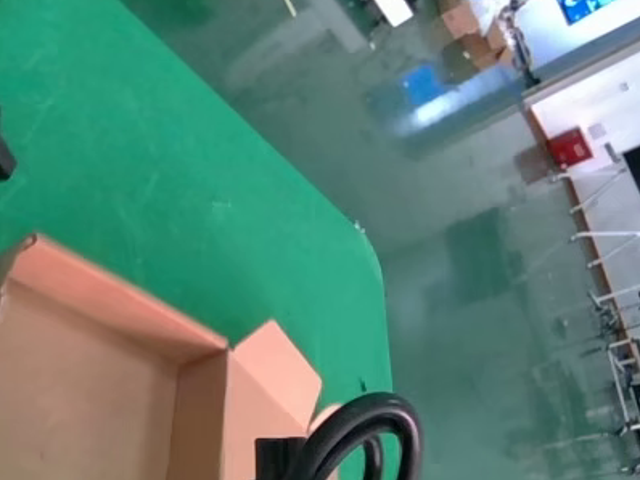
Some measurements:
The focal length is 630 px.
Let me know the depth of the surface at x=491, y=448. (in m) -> 3.05 m
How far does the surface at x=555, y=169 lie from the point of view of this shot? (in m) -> 6.99 m
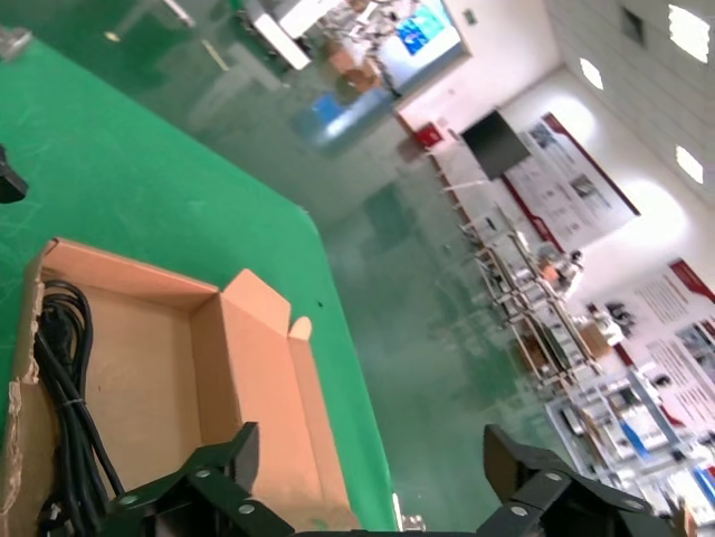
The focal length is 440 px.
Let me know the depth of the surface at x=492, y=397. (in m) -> 3.69 m
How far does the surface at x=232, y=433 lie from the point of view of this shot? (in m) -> 0.42 m
